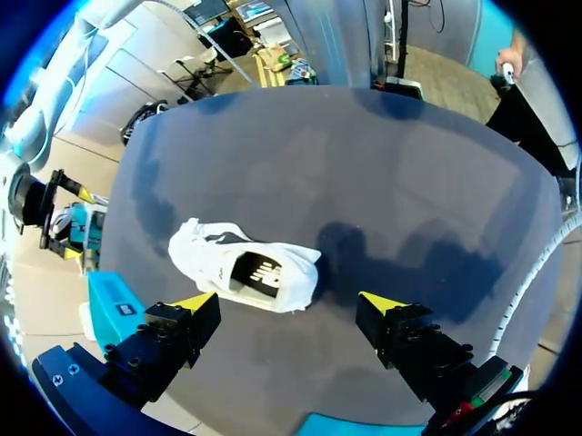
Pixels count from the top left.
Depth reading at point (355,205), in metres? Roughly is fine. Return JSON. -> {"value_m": 0.28}
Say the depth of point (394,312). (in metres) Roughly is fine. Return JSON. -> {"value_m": 0.07}
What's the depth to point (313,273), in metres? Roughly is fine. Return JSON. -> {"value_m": 0.21}
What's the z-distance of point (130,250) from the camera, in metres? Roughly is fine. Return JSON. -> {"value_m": 0.47}
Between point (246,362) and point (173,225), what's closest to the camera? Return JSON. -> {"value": "point (246,362)"}
